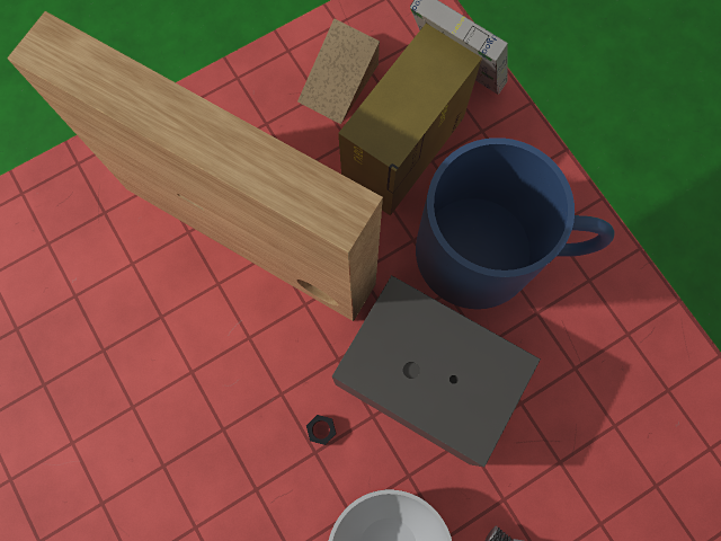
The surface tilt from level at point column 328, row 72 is 29 degrees.
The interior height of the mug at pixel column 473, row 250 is 10 cm.
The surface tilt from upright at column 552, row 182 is 0 degrees.
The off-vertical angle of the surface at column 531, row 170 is 0 degrees.
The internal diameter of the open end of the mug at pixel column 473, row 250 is 8 cm.
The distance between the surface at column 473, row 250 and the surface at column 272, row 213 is 22 cm.
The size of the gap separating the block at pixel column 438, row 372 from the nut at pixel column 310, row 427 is 2 cm.
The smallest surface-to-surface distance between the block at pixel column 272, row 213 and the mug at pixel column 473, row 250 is 4 cm.
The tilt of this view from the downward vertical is 15 degrees.
